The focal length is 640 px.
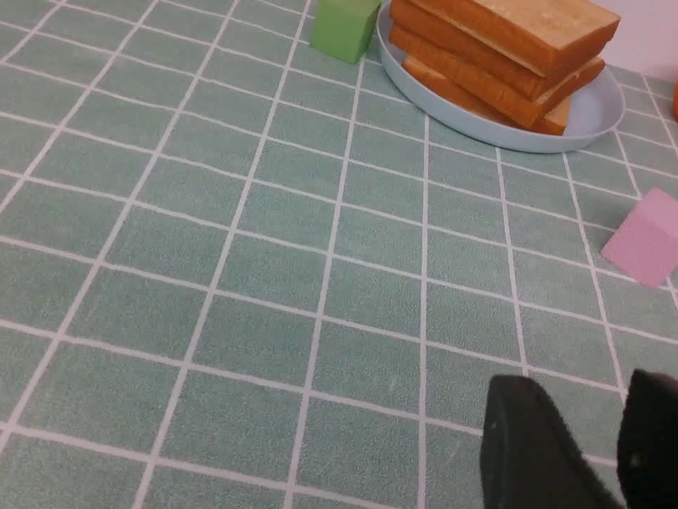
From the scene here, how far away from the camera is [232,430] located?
228 mm

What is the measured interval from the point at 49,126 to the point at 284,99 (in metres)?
0.137

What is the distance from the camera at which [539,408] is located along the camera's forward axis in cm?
10.2

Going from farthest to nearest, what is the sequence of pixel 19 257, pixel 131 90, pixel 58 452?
pixel 131 90 > pixel 19 257 > pixel 58 452

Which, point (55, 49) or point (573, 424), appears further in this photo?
point (55, 49)

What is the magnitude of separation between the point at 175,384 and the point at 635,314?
241 millimetres

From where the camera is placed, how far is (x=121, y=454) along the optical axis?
0.211m

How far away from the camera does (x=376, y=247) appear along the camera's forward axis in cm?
32.2

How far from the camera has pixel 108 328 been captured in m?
0.245

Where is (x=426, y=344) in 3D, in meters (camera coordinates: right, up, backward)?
(0.039, -0.040, -0.284)

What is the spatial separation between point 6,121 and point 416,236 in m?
0.212

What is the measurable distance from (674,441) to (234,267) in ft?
0.696

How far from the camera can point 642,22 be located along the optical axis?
519mm

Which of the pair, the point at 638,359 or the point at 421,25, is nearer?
the point at 638,359

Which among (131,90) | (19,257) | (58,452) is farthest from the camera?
(131,90)

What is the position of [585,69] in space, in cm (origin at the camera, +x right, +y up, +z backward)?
(16.6, 12.5, -43.6)

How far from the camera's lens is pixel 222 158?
13.32 inches

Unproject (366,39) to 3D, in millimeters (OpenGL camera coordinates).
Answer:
(19, 149, -445)

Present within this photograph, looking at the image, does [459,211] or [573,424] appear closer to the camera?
[573,424]

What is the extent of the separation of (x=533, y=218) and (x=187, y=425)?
0.241 m

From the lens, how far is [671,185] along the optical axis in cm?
44.5

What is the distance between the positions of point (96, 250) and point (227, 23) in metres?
0.231

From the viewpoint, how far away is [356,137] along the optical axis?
1.271 ft
